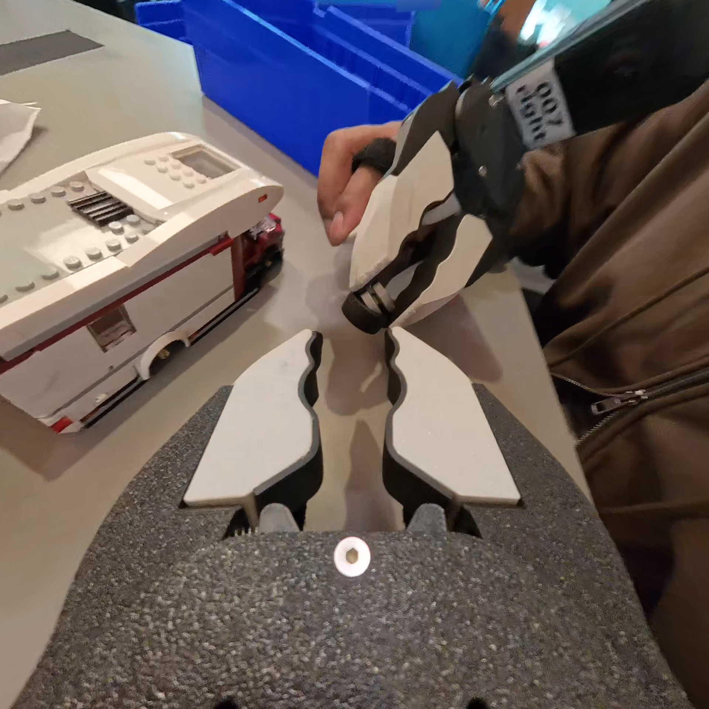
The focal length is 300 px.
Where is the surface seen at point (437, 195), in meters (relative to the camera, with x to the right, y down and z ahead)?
(0.043, -0.083, 0.154)

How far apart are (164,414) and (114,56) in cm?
52.2

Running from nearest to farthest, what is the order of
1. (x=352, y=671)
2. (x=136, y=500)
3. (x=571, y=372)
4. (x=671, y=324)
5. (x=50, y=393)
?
1. (x=352, y=671)
2. (x=136, y=500)
3. (x=50, y=393)
4. (x=671, y=324)
5. (x=571, y=372)

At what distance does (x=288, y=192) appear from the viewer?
317mm

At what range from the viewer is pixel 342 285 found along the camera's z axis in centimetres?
25.9

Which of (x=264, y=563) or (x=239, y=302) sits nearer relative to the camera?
(x=264, y=563)

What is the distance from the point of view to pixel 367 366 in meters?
0.22

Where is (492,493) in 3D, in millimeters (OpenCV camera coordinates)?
(29, 30, 63)

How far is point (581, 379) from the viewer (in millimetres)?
251

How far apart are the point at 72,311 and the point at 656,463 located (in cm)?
31.3

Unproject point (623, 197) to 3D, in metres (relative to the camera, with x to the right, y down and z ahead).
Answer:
(0.241, -0.140, 0.266)

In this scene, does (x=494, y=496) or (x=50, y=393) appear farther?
(x=50, y=393)

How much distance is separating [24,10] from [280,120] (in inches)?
15.93

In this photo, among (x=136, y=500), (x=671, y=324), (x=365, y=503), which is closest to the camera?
(x=136, y=500)

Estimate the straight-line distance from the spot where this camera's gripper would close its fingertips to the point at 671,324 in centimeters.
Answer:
21.6

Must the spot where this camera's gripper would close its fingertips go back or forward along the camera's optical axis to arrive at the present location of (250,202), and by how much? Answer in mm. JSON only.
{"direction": "forward", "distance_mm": 20}

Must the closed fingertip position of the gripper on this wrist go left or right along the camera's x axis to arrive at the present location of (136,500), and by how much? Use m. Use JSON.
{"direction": "left", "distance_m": 0.045}

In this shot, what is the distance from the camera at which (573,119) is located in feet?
0.52

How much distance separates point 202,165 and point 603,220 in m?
0.34

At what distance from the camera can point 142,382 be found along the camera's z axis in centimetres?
16.6

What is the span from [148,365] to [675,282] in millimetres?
330

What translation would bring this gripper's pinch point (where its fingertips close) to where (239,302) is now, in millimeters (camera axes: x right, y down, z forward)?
(-81, -27, 68)

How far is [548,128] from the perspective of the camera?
0.559 feet

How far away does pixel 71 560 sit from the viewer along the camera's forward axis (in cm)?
12.1

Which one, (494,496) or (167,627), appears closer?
(167,627)

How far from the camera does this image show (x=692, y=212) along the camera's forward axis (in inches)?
7.81

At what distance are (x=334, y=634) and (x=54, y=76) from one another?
54.7 cm
